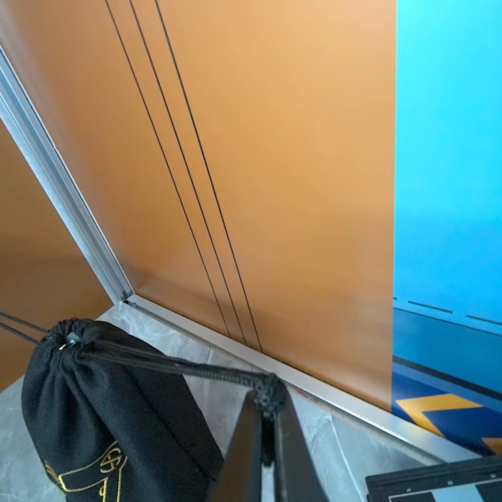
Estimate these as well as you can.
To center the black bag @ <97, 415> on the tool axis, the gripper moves 128mm left and 111mm down.
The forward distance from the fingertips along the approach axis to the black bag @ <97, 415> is 70mm.
